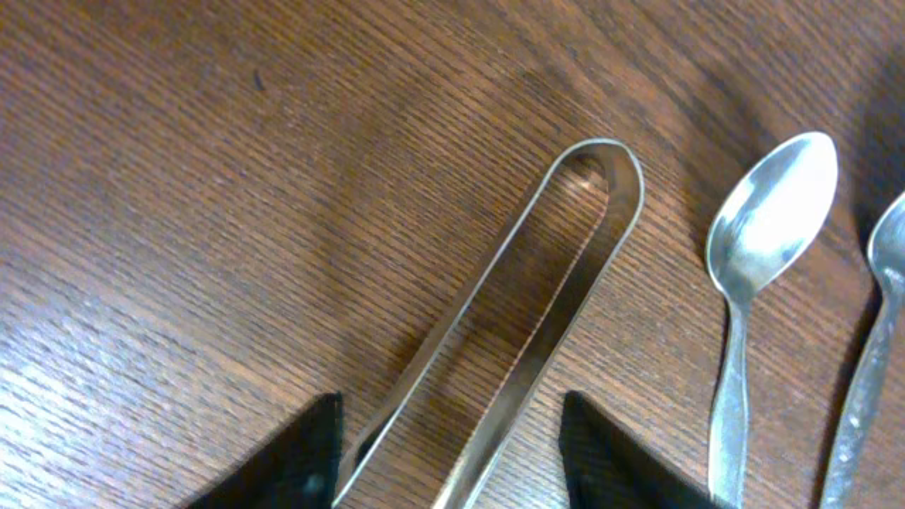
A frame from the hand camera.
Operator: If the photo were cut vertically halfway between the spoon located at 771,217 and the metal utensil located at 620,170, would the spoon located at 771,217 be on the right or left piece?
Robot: Right.
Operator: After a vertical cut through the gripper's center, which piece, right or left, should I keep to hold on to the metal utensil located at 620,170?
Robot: Right.
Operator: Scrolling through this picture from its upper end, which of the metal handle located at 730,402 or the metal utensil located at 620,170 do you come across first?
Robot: The metal utensil.
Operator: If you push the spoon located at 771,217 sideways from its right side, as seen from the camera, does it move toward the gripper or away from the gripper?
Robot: Toward the gripper.
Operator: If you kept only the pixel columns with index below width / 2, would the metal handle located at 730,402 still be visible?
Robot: No.
